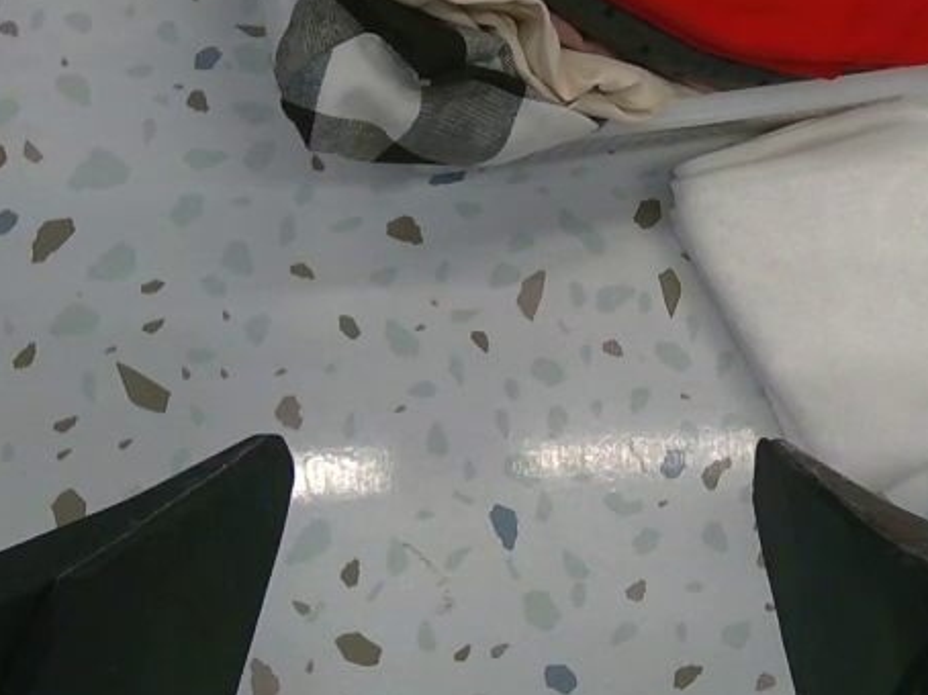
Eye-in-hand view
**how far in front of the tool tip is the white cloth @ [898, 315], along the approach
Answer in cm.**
19.0 cm

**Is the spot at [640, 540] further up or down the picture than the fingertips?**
down

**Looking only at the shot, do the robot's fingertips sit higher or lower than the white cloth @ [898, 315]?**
lower

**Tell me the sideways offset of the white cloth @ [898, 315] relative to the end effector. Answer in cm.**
18.0 cm right

